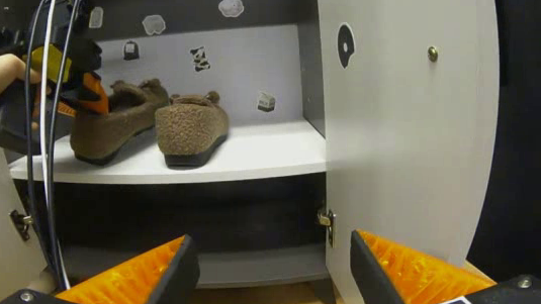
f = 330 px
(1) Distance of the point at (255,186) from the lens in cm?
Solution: 75.5 centimetres
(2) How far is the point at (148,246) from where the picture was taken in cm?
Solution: 58.5 centimetres
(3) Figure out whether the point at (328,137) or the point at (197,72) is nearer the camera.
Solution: the point at (328,137)
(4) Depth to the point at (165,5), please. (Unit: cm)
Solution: 59.2 centimetres
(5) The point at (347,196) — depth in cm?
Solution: 36.2 centimetres
